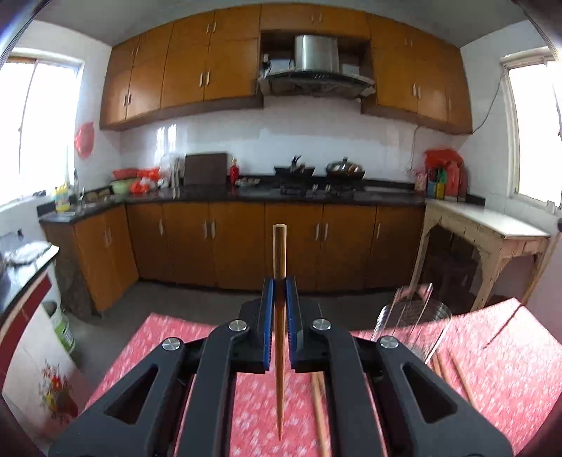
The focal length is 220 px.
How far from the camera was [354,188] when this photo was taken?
164.7 cm

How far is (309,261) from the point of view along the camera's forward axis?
149.1 cm

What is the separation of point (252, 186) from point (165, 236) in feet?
2.592

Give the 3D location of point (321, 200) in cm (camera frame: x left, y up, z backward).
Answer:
(-26.5, 17.5, -135.9)

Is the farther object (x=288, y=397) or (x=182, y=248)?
(x=182, y=248)

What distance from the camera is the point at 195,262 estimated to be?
4.990ft

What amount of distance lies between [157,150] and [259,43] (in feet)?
4.573

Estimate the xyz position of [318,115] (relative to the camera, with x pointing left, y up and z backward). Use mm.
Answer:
(-338, 990, -1708)

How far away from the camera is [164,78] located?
4.219 ft

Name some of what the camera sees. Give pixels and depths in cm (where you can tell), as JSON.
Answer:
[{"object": "red floral table", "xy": [154, 337], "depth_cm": 37.8}, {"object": "wire utensil basket", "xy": [411, 323]}, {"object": "wooden chopstick", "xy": [280, 252]}]

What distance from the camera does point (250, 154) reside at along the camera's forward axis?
5.998 ft

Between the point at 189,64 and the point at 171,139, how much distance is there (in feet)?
2.558

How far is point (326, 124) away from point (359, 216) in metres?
0.910

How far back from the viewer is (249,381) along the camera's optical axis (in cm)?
31.5

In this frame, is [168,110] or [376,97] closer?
[376,97]

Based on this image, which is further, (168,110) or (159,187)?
(159,187)

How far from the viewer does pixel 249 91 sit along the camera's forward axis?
1.336m

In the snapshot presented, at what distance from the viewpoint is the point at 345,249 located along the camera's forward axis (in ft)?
4.778
